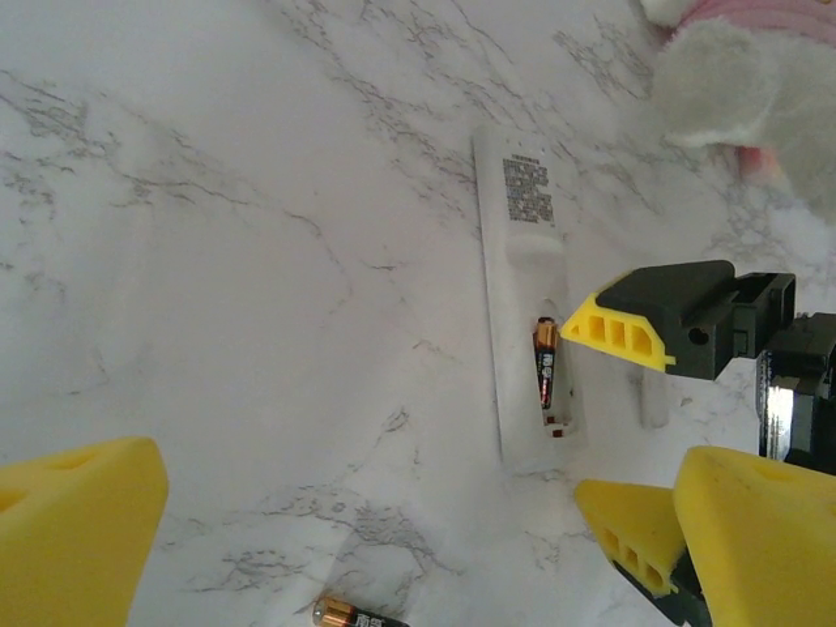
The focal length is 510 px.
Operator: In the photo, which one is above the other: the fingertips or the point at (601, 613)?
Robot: The fingertips appear above the point at (601, 613) in the photo.
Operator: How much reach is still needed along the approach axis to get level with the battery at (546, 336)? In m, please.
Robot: Something like 0.147 m.
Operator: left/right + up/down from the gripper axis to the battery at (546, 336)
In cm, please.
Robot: It's 6.1 cm to the right and 6.3 cm down in the gripper's frame.
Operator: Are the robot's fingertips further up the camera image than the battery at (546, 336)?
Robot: No.
